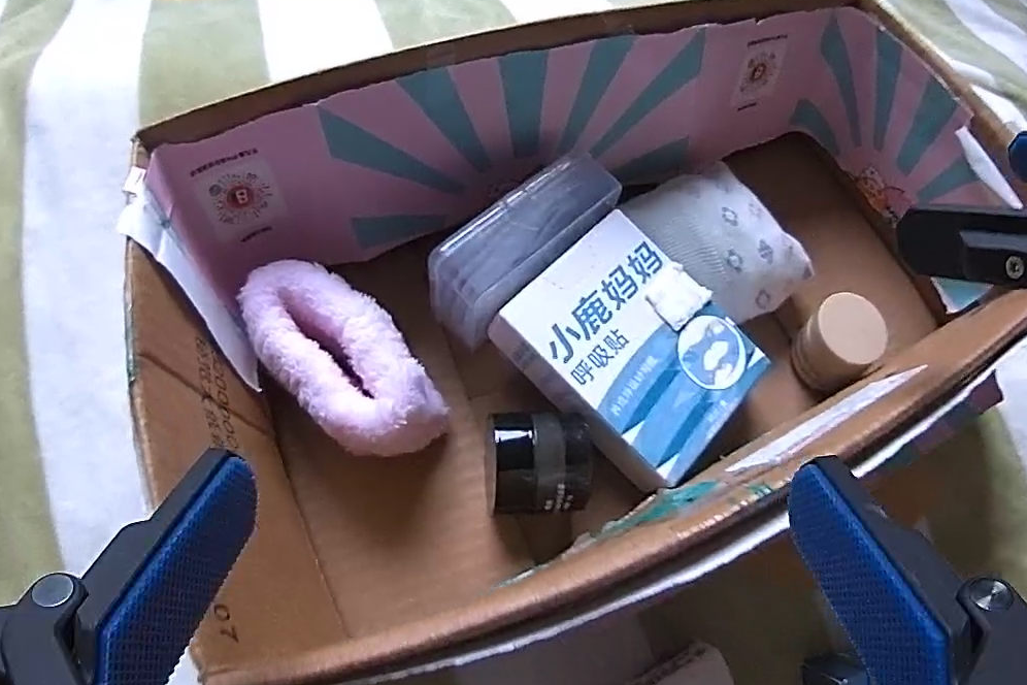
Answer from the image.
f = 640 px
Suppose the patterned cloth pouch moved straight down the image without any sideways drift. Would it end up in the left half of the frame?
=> no
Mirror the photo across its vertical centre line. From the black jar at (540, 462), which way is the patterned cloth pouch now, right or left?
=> left
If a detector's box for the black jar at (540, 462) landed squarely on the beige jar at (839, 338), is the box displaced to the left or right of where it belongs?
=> right
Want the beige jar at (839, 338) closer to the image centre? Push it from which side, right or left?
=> right
